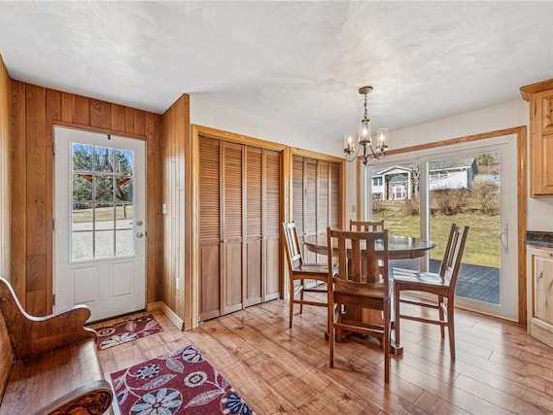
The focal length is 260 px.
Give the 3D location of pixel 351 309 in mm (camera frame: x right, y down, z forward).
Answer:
(704, 963, 2432)

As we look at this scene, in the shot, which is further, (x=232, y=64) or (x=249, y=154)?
(x=249, y=154)

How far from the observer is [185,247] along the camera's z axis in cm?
253

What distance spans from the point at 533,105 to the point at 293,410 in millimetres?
3326

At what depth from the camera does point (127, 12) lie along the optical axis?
1454 millimetres

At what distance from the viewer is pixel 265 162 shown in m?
3.28

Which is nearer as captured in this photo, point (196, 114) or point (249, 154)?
point (196, 114)

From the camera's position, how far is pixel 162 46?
69.8 inches

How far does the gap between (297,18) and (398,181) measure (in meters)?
2.90

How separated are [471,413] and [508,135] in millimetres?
2731

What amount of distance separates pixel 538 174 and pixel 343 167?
7.68 ft

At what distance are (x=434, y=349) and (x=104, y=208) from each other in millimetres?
3443

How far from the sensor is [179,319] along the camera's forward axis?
8.50ft

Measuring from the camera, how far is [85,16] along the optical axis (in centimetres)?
148

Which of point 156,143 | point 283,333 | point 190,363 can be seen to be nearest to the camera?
point 190,363

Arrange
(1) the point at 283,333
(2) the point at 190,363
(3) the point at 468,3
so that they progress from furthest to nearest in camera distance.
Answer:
(1) the point at 283,333 → (2) the point at 190,363 → (3) the point at 468,3

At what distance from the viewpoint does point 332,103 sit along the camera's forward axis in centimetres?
280

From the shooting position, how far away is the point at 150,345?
2244 mm

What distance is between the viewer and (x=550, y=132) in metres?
2.37

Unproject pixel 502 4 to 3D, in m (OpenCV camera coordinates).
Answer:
(1.26, -1.13, 1.45)

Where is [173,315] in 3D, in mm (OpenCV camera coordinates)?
(-1102, 1150, 2707)

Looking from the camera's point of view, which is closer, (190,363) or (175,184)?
(190,363)

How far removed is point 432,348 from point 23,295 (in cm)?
363
